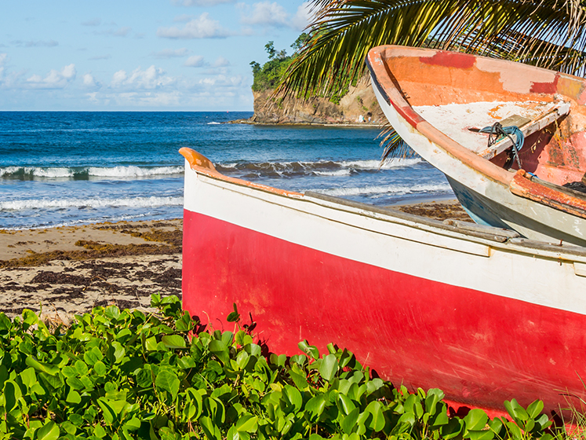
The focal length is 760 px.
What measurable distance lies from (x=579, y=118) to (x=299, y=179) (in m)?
13.9

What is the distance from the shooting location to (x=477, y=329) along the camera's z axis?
10.3ft

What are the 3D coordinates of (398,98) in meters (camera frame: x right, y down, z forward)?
(0.75, -0.87, 5.53)

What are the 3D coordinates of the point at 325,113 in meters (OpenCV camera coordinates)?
(2.91, -9.88, 71.12)

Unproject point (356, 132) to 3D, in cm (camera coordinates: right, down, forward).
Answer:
(466, -650, 5703)

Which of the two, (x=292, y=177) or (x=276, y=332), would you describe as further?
(x=292, y=177)

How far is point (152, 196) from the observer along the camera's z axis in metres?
14.9

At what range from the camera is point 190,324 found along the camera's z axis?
13.2 feet

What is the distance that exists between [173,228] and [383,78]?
4910 millimetres

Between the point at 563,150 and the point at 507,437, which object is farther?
the point at 563,150

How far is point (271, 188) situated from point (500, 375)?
1.32 m

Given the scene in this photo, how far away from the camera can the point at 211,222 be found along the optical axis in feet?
13.3

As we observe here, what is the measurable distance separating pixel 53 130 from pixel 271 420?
62280 mm

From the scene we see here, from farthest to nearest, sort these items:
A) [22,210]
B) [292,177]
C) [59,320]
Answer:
[292,177] → [22,210] → [59,320]

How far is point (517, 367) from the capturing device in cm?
311

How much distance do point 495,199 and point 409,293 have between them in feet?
4.35

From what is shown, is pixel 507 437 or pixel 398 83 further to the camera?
pixel 398 83

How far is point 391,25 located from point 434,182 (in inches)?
433

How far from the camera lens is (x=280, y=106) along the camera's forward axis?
26.0 ft

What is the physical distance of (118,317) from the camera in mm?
4082

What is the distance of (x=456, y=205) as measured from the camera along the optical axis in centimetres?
1359

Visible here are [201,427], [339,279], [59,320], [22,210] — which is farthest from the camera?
[22,210]

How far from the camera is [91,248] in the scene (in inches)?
338
